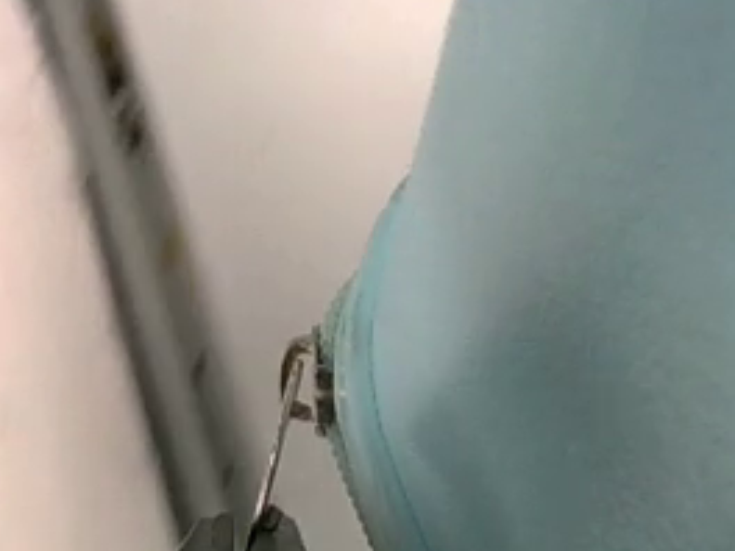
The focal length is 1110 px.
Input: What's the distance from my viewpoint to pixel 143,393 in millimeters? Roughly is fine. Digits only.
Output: 266
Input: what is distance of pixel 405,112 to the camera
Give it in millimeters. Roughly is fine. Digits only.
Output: 280
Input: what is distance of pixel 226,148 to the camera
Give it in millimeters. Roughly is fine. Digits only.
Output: 282
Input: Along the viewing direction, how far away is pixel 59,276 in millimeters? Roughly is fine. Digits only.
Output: 275
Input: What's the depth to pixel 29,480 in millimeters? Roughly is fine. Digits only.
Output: 261
